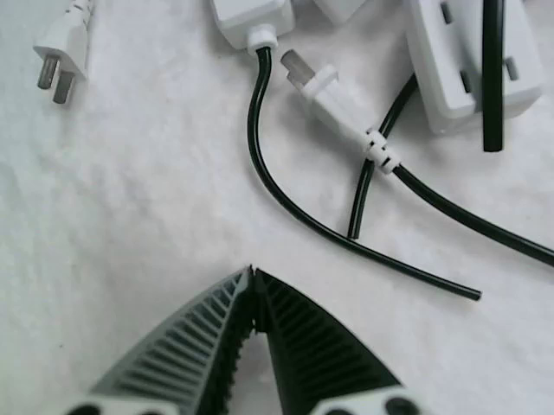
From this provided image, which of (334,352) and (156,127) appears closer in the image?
(334,352)

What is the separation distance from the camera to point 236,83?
0.457 feet

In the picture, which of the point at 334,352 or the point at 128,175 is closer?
the point at 334,352

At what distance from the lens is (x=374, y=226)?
4.91 inches

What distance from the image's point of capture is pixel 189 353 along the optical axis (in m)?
0.091

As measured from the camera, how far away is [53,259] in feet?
0.507

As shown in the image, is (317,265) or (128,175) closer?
(317,265)

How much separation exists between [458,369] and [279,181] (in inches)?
3.09

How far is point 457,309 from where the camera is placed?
0.385 ft

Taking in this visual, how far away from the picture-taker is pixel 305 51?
134 mm

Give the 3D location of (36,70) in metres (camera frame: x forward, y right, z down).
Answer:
(0.164, -0.096, -0.055)

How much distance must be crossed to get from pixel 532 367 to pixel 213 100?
0.130 meters

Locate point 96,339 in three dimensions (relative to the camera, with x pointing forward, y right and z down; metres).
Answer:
(0.147, -0.064, 0.051)

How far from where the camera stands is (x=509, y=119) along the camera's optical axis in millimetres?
116

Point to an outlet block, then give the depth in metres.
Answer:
(472, 56), 0.107 metres

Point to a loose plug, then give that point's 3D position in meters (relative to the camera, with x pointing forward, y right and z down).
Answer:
(63,53), at (0.142, -0.074, -0.054)

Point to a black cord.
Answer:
(286,199)

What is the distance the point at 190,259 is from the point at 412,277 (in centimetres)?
7.4

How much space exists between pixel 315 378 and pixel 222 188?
7.3cm

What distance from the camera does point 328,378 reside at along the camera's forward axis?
84mm
